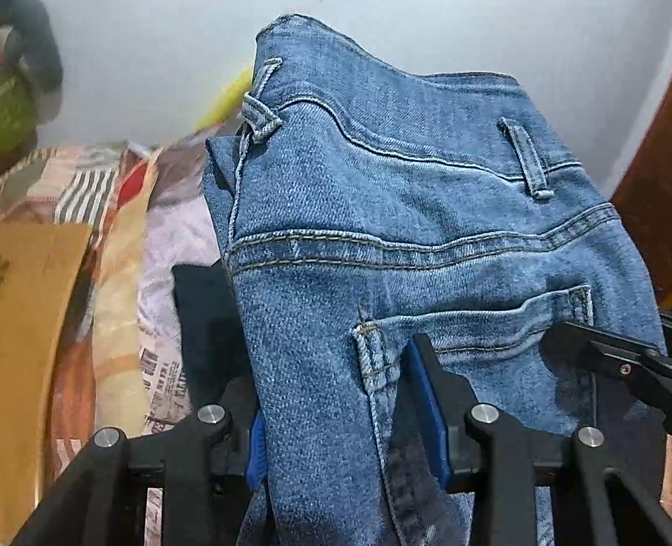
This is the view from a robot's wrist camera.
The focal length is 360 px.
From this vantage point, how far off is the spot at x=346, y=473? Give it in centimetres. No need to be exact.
9 centimetres

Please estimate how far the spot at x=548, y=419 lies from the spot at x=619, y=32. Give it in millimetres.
2065 millimetres

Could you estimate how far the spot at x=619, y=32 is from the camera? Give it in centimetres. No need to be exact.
108 centimetres

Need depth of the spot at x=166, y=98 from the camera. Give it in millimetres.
1108 millimetres

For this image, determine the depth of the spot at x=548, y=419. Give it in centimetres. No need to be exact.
12 centimetres

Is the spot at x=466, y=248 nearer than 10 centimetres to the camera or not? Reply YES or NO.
NO

